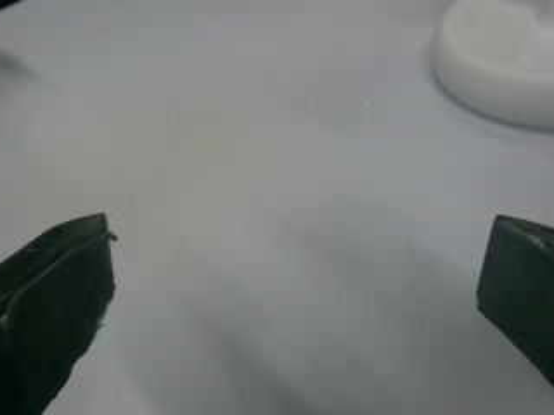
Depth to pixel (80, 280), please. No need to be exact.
~7 cm
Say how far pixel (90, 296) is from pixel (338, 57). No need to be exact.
~24 cm
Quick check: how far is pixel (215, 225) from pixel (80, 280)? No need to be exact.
~12 cm
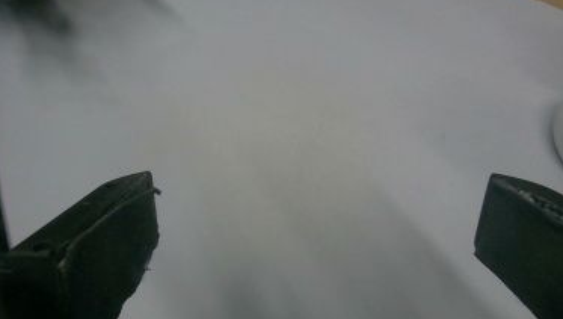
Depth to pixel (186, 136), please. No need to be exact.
~22 cm
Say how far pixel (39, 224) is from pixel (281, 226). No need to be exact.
~13 cm
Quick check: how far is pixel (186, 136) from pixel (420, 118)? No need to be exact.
~17 cm
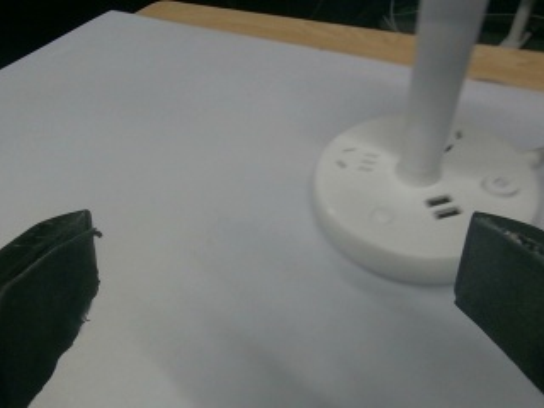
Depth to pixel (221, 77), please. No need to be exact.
~38 cm
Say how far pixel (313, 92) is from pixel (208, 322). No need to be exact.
~23 cm
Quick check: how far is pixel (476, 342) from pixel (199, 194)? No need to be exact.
~19 cm
